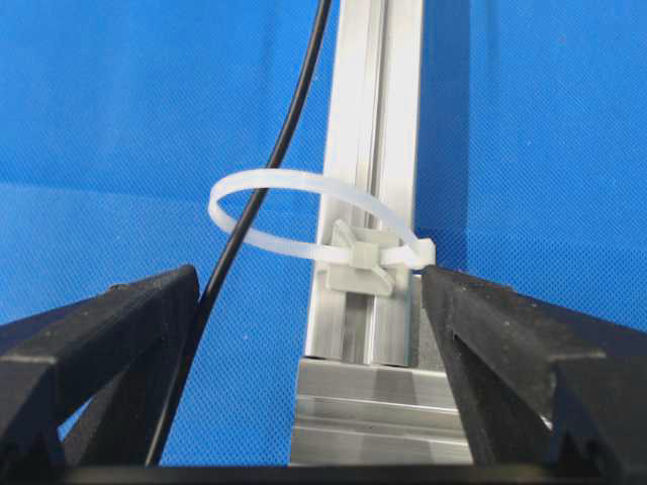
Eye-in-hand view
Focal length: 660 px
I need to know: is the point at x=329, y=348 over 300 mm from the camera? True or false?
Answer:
False
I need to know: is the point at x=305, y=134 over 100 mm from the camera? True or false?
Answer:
True
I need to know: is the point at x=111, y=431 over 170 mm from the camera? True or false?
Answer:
False
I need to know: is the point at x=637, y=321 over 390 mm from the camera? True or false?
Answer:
False
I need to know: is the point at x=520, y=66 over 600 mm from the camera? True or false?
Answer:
False
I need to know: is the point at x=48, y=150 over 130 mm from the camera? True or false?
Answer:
True
